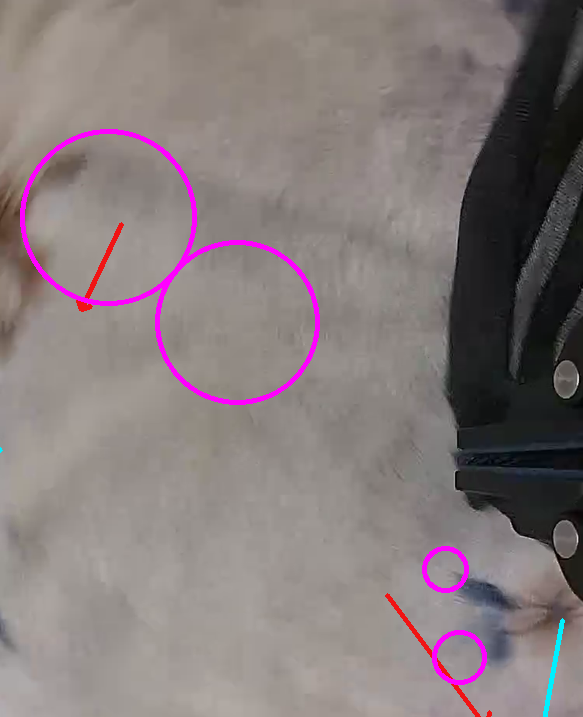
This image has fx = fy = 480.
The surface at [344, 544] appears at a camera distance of 10.5 cm.
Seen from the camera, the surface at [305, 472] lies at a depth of 10.5 cm.
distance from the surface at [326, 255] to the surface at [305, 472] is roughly 4.8 cm
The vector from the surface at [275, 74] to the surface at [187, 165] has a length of 2.9 cm.
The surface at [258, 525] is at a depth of 10.7 cm.
